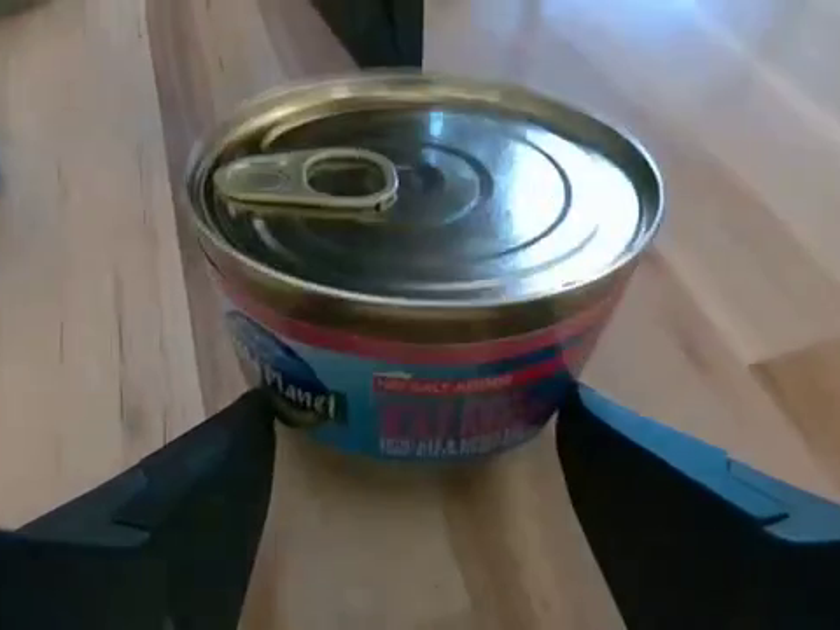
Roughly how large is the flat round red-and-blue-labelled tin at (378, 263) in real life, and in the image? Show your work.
Physical span ≈ 6.9 cm
Edges: (205, 252), (629, 280)
Span in the image = √((629 − 205)² + (280 − 252)²) = 425 px
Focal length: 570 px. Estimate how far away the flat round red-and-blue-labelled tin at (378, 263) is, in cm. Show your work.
Depth = focal length × physical span ÷ span in the image = 570 × 6.9 ÷ 425 = 9.3 cm
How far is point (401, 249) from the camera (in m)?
0.093
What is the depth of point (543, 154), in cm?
11.0
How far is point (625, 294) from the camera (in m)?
0.154
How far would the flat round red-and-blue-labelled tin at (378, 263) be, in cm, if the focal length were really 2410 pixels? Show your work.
Depth = focal length × physical span ÷ span in the image = 2410 × 6.9 ÷ 425 = 39.1 cm
